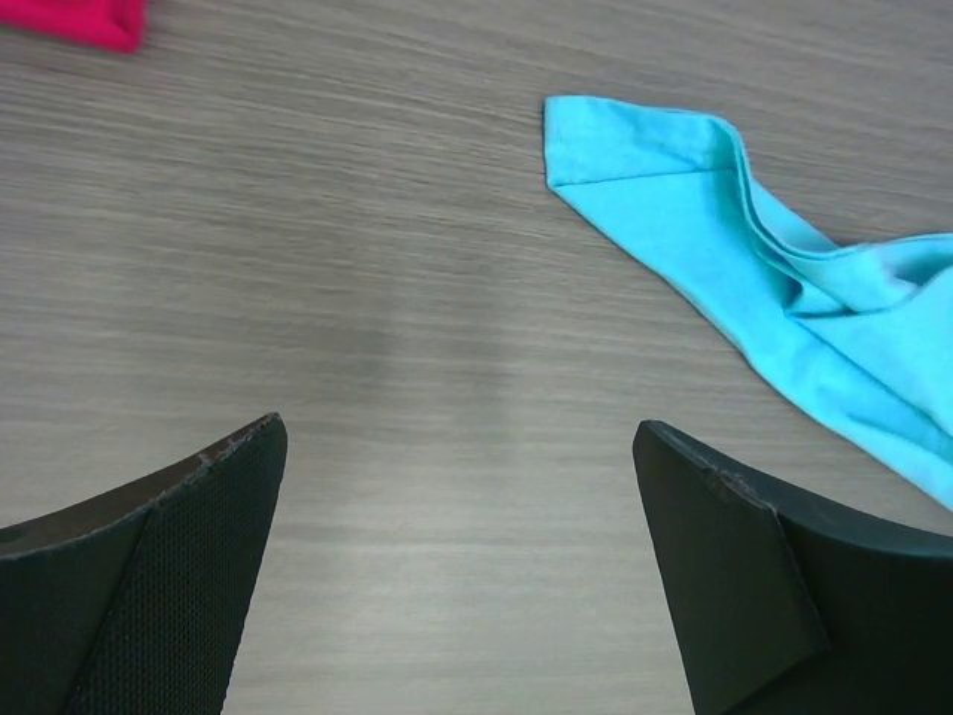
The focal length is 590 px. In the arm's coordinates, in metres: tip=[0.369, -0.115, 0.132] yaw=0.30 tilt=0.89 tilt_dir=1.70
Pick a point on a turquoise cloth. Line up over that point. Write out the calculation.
Turquoise cloth: pixel (845, 328)
Going straight down, the gripper lands at: (413, 401)
Error right in the picture ~ 0.212 m
Error up in the picture ~ 0.034 m
Picture right, in the arm's axes = (cos(yaw), sin(yaw)) = (cos(0.30), sin(0.30)) = (0.955, 0.296)
Picture up, in the arm's axes = (-sin(yaw), cos(yaw)) = (-0.296, 0.955)
Move = error right * picture right + error up * picture up = 0.212 * (0.955, 0.296) + 0.034 * (-0.296, 0.955) = (0.192, 0.095) m
New position = tip + move = (0.369, -0.115) + (0.192, 0.095) = (0.561, -0.020) m
Distance to move = sqrt(0.192**2 + 0.095**2) = 0.214 m
Lined up before the move (within 0.02 m)? 0.214 >= 0.02, so no
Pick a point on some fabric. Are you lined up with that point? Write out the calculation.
Fabric: pixel (100, 23)
Going straight down, the gripper lands at: (413, 401)
Error right in the picture ~ -0.116 m
Error up in the picture ~ 0.140 m
Picture right, in the arm's axes = (cos(yaw), sin(yaw)) = (cos(0.30), sin(0.30)) = (0.955, 0.296)
Picture up, in the arm's axes = (-sin(yaw), cos(yaw)) = (-0.296, 0.955)
Move = error right * picture right + error up * picture up = -0.116 * (0.955, 0.296) + 0.140 * (-0.296, 0.955) = (-0.152, 0.099) m
New position = tip + move = (0.369, -0.115) + (-0.152, 0.099) = (0.217, -0.016) m
Distance to move = sqrt((-0.152)**2 + 0.099**2) = 0.181 m
Lined up (within 0.02 m)? 0.181 >= 0.02, so no
